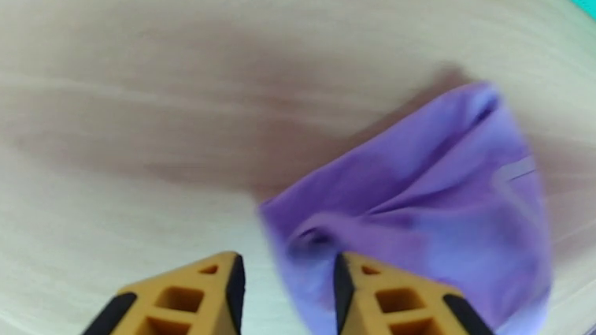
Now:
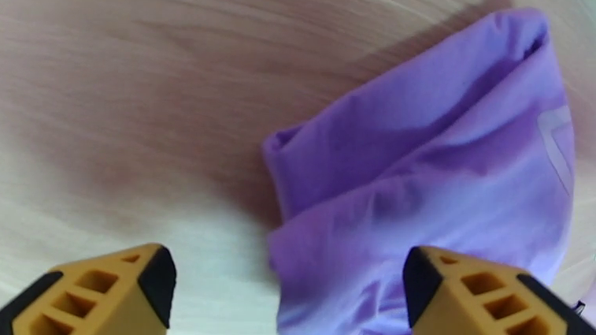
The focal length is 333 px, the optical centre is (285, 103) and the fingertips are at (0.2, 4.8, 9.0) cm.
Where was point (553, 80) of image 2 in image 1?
[509, 136]
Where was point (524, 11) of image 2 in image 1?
[471, 87]
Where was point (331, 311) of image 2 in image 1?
out of view
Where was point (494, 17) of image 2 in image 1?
[442, 98]
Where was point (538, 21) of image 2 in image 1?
[486, 92]
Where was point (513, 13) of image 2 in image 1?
[461, 90]
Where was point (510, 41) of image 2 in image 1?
[459, 114]
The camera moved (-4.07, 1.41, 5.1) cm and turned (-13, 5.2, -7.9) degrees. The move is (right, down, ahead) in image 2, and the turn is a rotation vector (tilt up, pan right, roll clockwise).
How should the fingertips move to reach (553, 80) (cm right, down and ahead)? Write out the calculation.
Match in image 1: (509, 136)
Lens distortion: too large to triangulate
Estimated depth ≈ 14.4 cm
Right of the camera ≈ 16.0 cm
Down from the camera ≈ -1.4 cm
Offset = (right, down, depth) - fingertips = (16.0, -1.4, 14.4) - (0.2, 4.8, 9.0) = (15.8, -6.2, 5.4) cm
Between the fingers? no
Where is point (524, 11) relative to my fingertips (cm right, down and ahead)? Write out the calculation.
Match in image 1: (471, 87)
Lens distortion: too large to triangulate
Estimated depth ≈ 14.2 cm
Right of the camera ≈ 13.5 cm
Down from the camera ≈ -5.2 cm
Offset = (right, down, depth) - fingertips = (13.5, -5.2, 14.2) - (0.2, 4.8, 9.0) = (13.3, -10.0, 5.2) cm
Between the fingers? no
